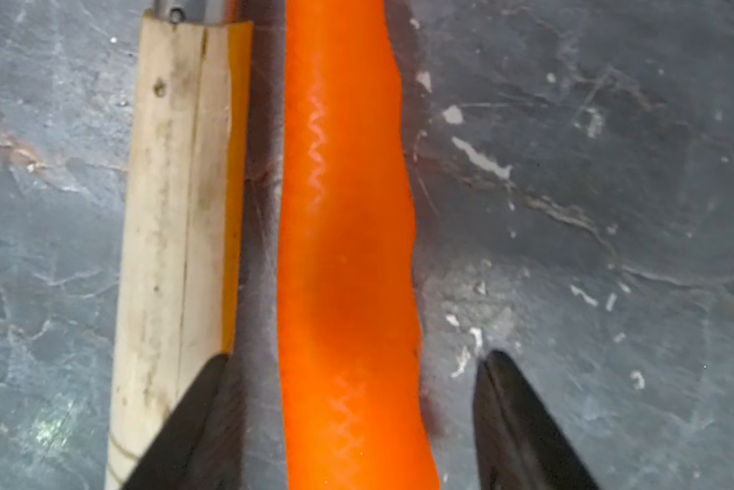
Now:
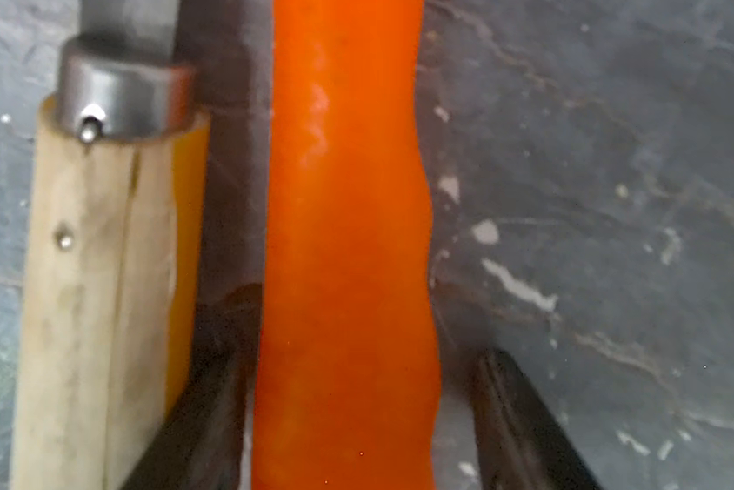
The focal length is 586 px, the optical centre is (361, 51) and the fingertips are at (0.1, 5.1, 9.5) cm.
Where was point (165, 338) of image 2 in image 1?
[225, 168]
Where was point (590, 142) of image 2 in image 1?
[524, 40]
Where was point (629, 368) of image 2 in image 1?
[573, 228]
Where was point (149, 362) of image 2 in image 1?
[214, 183]
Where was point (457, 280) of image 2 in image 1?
[433, 155]
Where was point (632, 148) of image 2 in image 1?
[556, 44]
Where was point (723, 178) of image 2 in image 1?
[627, 65]
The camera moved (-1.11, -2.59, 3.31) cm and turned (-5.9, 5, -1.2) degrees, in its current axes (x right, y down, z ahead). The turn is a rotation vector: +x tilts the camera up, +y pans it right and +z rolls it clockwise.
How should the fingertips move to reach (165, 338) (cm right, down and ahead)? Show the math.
In image 1: (225, 168)
Lens distortion: small
With the camera's turn undone = (225, 168) rotated by (5.9, -5, 1.2) degrees = (170, 105)
Shift in y = 105 - 338 = -233 px
Pixels from centre = 105 - 51 = 54 px
Depth = (focal length * move down - pixels from centre * move ahead) / shift = (586 * (-2.59) - 54 * 3.31) / (-233) = (-1517.74 - 178.74) / (-233) = -1696.48 / (-233) = 7.3 cm
Right of the camera: about -2.4 cm
Down from the camera: about 3.3 cm
From the fingertips = (right, down, depth) - fingertips = (-2.4, 3.3, 7.3) - (0.1, 5.1, 9.5) = (-2.5, -1.8, -2.2) cm
Is that point where the fingertips would close? no
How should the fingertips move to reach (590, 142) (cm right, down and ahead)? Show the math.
In image 1: (524, 40)
Lens distortion: small
With the camera's turn undone = (524, 40) rotated by (5.9, -5, 1.2) degrees = (472, -17)
Shift in y = -17 - 142 = -159 px
Pixels from centre = -17 - 51 = -68 px
Depth = (focal length * move down - pixels from centre * move ahead) / shift = (586 * (-2.59) - (-68) * 3.31) / (-159) = (-1517.74 - (-225.08)) / (-159) = -1292.66 / (-159) = 8.1 cm
Right of the camera = (x - centre x) * depth / focal length = (590 - 361) * 8.1 / 586 = 3.2 cm
Down from the camera = (y - centre y) * depth / focal length = (142 - 51) * 8.1 / 586 = 1.3 cm
From the fingertips = (right, down, depth) - fingertips = (3.2, 1.3, 8.1) - (0.1, 5.1, 9.5) = (3.1, -3.8, -1.4) cm
Is that point where the fingertips would close? no
